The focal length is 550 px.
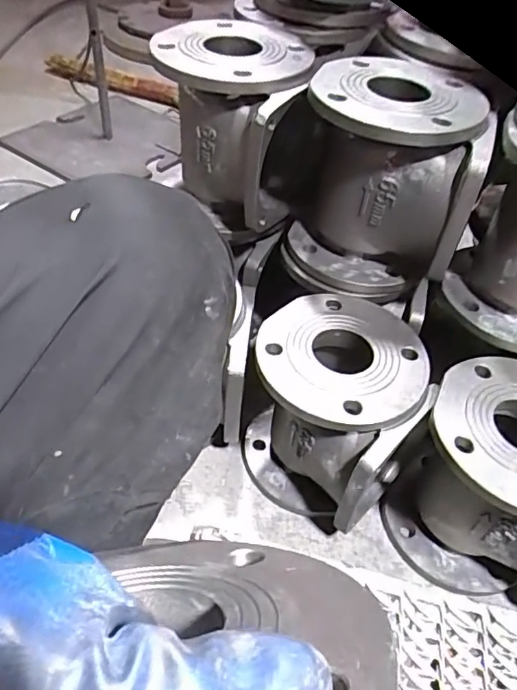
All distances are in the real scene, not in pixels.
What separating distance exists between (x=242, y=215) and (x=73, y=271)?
0.452 meters

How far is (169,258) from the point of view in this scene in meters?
0.253

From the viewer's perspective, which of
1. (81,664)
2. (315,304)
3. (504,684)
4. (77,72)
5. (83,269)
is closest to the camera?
(81,664)

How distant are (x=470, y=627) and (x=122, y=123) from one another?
1200 millimetres

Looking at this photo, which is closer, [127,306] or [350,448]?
[127,306]

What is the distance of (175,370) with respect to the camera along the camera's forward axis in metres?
0.264

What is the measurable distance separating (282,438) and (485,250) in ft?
1.019

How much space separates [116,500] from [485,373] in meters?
0.423

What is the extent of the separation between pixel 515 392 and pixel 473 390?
0.039m

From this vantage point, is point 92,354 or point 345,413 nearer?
point 92,354

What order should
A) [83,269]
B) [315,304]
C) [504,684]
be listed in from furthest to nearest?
[315,304]
[504,684]
[83,269]

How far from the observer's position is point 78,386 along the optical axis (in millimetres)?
246

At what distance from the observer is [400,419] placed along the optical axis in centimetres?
52.2

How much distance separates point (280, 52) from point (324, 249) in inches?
8.49

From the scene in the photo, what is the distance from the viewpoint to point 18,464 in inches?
9.83

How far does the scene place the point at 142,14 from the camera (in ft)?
4.151

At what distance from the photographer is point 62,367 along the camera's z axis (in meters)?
0.242

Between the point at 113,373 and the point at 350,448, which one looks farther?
the point at 350,448

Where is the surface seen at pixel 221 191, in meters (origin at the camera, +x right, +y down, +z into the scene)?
(-0.043, -0.181, 0.644)

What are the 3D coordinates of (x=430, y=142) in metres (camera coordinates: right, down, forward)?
(0.154, -0.182, 0.489)

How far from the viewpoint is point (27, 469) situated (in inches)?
9.94

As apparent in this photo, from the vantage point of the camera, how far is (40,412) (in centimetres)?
24.5

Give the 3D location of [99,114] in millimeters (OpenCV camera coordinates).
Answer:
(-343, -496, 1173)
